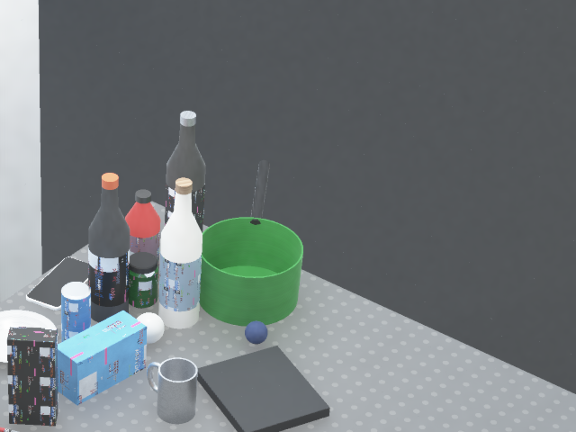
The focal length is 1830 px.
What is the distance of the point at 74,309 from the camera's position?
3.27m

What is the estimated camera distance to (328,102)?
5716 millimetres

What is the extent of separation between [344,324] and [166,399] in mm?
447

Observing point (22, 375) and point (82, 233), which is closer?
point (22, 375)

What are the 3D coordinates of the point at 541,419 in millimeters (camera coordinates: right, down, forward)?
(452, 363, 3267)

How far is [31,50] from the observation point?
3771 mm

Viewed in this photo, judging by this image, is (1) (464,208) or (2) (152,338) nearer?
(2) (152,338)

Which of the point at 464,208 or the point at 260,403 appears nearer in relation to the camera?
the point at 260,403

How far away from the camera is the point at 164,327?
3369mm

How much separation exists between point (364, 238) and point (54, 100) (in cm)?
114.4

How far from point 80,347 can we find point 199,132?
2365mm

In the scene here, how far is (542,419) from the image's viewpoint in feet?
10.72

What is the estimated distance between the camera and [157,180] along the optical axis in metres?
5.28

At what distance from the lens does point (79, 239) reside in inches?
197.14

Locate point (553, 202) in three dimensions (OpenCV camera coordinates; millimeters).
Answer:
(772, -41, 5320)

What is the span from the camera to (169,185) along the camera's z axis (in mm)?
3543

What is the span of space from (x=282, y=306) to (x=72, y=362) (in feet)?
1.51
